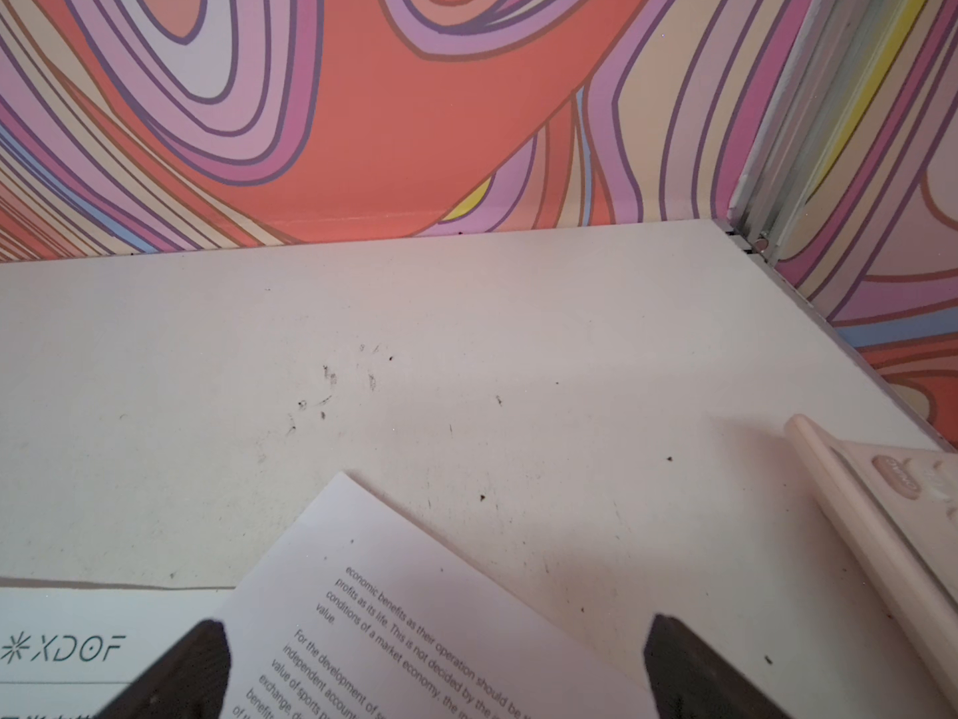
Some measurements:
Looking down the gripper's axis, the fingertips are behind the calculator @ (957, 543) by 5.1 centimetres.
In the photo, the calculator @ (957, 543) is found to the right of the gripper.
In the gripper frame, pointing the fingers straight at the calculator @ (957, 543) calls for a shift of 18.1 centimetres right and 2.5 centimetres down.
